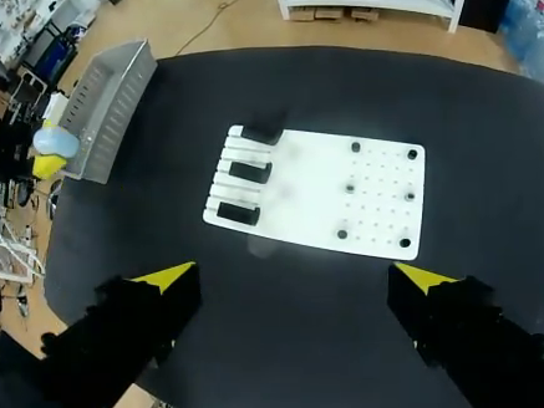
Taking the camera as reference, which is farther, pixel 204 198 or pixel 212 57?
pixel 212 57

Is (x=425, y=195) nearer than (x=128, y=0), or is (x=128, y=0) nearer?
(x=425, y=195)

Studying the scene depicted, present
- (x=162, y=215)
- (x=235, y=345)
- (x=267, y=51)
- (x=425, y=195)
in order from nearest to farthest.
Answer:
(x=425, y=195) → (x=235, y=345) → (x=162, y=215) → (x=267, y=51)

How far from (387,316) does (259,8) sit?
82.22 inches

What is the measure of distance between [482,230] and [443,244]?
6.3 cm

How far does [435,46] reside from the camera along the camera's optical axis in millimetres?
1119

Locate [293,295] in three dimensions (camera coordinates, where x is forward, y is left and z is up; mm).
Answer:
(325, -25, -118)

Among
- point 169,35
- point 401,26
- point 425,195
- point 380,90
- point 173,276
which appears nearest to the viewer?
point 173,276

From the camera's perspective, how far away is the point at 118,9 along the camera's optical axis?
2.454m

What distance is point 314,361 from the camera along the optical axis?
29.5 cm

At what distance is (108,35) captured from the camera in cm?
222.5

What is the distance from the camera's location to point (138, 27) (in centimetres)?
202.7

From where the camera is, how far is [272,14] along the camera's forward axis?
1.529 meters

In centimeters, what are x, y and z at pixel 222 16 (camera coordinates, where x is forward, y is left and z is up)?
(167.4, 44.4, 145.4)

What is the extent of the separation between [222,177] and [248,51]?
0.268 metres

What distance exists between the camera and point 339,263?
1.043ft

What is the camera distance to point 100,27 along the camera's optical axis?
2435mm

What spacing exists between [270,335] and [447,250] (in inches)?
10.00

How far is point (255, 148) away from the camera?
383 millimetres

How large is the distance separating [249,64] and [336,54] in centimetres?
16.3

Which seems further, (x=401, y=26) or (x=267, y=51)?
(x=401, y=26)

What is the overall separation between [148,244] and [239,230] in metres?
0.170

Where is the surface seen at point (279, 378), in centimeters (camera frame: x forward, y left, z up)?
(30.1, -0.2, -23.9)
